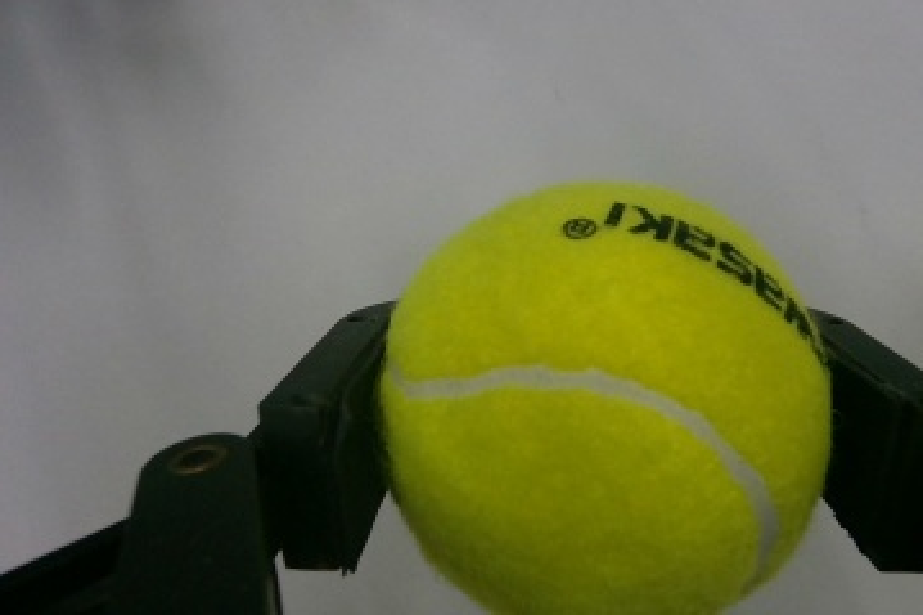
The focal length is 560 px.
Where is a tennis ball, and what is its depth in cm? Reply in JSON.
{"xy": [605, 379], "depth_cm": 6.0}
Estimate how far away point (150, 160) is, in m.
0.161
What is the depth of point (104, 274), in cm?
15.2
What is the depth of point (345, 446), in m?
0.070
